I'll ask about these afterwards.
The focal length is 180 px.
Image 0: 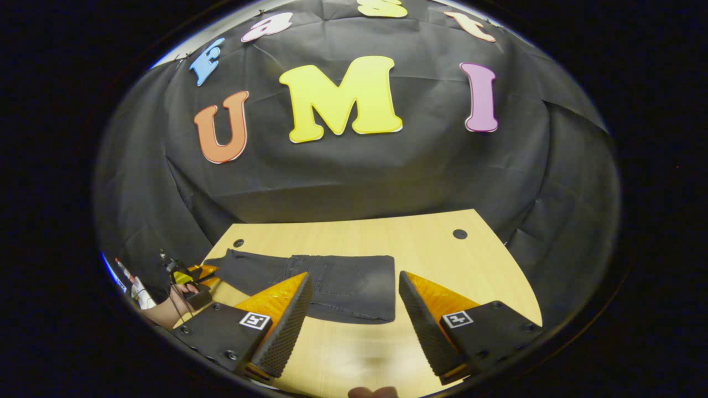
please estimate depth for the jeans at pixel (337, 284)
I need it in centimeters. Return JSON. {"estimate_cm": 42}
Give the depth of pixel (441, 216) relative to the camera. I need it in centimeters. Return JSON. {"estimate_cm": 64}
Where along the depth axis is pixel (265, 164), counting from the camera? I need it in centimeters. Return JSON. {"estimate_cm": 55}
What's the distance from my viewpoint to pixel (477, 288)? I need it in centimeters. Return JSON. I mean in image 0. {"estimate_cm": 33}
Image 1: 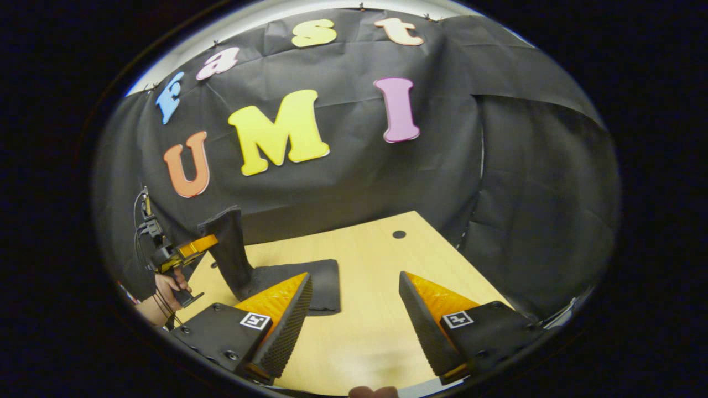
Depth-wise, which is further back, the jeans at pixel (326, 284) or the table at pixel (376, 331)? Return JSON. {"estimate": "jeans"}
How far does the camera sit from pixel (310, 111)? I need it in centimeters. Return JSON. {"estimate_cm": 54}
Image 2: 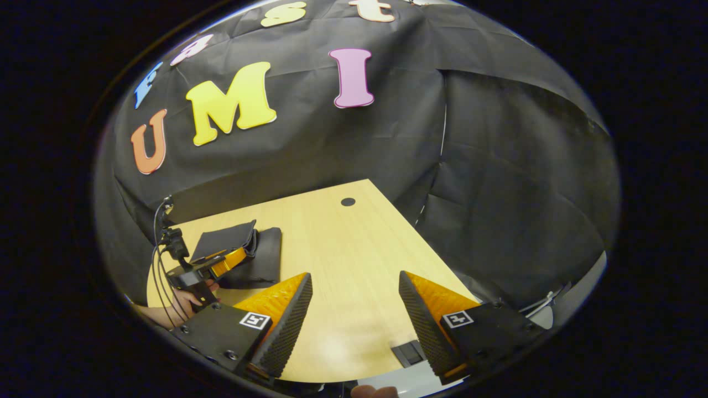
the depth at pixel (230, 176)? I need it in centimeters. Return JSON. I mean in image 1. {"estimate_cm": 58}
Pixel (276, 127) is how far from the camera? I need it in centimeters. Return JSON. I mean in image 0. {"estimate_cm": 48}
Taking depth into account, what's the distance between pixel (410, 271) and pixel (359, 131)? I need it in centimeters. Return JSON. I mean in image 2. {"estimate_cm": 60}
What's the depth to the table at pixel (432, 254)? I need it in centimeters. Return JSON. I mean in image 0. {"estimate_cm": 49}
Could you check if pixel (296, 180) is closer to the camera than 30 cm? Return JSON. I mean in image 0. {"estimate": false}
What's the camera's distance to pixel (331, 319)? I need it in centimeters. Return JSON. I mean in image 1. {"estimate_cm": 37}
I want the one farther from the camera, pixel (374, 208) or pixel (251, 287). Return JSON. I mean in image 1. {"estimate": "pixel (374, 208)"}
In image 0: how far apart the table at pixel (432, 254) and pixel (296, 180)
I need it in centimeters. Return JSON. {"estimate_cm": 52}
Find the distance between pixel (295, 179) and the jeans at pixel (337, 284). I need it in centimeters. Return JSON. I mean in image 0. {"estimate_cm": 41}
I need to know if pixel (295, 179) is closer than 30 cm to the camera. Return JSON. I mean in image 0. {"estimate": false}
